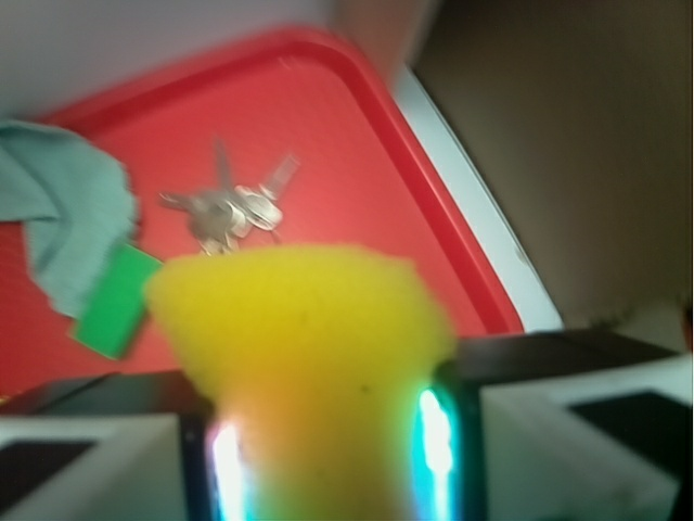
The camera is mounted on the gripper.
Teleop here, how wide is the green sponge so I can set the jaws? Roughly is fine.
3 cm
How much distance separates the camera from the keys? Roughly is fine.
23 cm
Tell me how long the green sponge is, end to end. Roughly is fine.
6 cm
